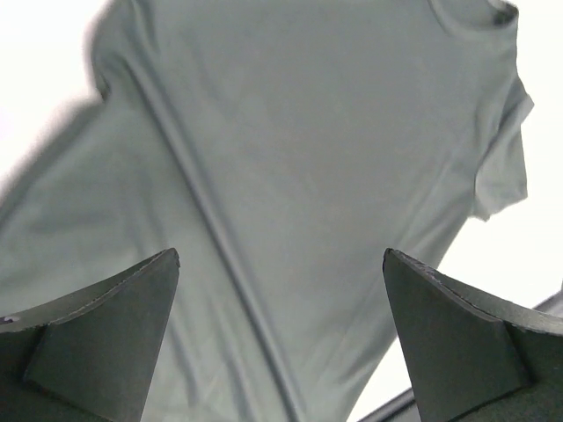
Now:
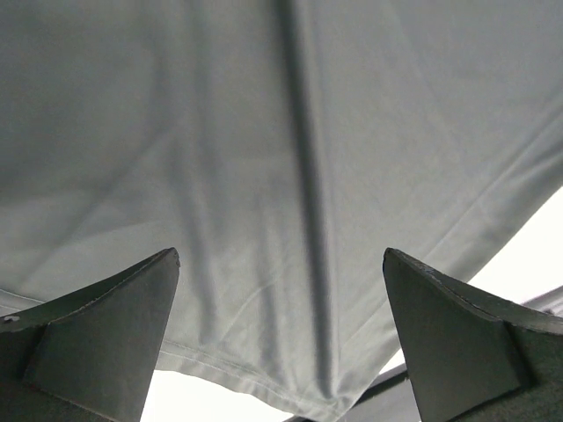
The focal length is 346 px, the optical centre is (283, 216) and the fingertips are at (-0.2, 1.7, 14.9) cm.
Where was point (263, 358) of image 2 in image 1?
[240, 415]
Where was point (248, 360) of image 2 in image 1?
[229, 417]
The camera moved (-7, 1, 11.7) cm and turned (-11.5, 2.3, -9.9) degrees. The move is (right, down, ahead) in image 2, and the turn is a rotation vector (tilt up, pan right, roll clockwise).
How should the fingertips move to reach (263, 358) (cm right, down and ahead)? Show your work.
Match in image 1: (240, 415)
Lens distortion: small
Without the rotation = (240, 415) rotated by (11.5, -2.3, 9.9) degrees = (205, 322)
Disparity in x = 205 - 263 = -58 px
Pixels from centre = 205 - 283 = -78 px
Depth = (focal length * move right - pixels from centre * move ahead) / disparity = (346 * (-7) - (-78) * 11.7) / (-58) = (-2422 - (-912.6)) / (-58) = -1509.4 / (-58) = 26.0 cm
Right of the camera = (x - centre x) * depth / focal length = (263 - 283) * 26.0 / 346 = -1.5 cm
Down from the camera = (y - centre y) * depth / focal length = (358 - 216) * 26.0 / 346 = 10.7 cm
Offset = (right, down, depth) - fingertips = (-1.5, 10.7, 26.0) - (-0.2, 1.7, 14.9) = (-1.3, 9.0, 11.1) cm
Would closing now pinch that exact spot? no
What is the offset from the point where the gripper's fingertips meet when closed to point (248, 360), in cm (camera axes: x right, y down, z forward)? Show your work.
Match in image 1: (229, 417)
Lens distortion: small
Without the rotation = (229, 417) rotated by (11.5, -2.3, 9.9) degrees = (194, 322)
Disparity in x = 194 - 248 = -54 px
Pixels from centre = 194 - 283 = -89 px
Depth = (focal length * move right - pixels from centre * move ahead) / disparity = (346 * (-7) - (-89) * 11.7) / (-54) = (-2422 - (-1041.3)) / (-54) = -1380.7 / (-54) = 25.6 cm
Right of the camera = (x - centre x) * depth / focal length = (248 - 283) * 25.6 / 346 = -2.6 cm
Down from the camera = (y - centre y) * depth / focal length = (360 - 216) * 25.6 / 346 = 10.7 cm
Offset = (right, down, depth) - fingertips = (-2.6, 10.7, 25.6) - (-0.2, 1.7, 14.9) = (-2.4, 9.0, 10.7) cm
Would closing now pinch that exact spot? no
